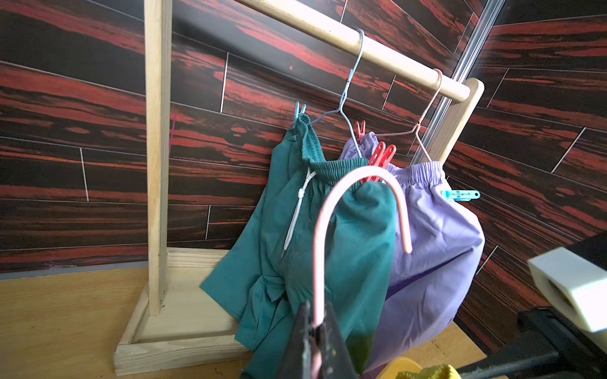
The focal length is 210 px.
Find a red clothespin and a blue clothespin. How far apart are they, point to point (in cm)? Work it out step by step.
Red clothespin: at (380, 159), depth ≈ 25.7 cm
Blue clothespin: at (460, 195), depth ≈ 34.2 cm
Gap in the image plane ≈ 16.1 cm
Depth gap = 34.2 - 25.7 = 8.5 cm
Straight-line distance = sqrt(gap in the image plane^2 + depth gap^2) = sqrt(16.1^2 + 8.5^2) = 18.2 cm
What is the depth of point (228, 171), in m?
0.528
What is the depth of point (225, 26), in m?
0.396
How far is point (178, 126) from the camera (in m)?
0.438
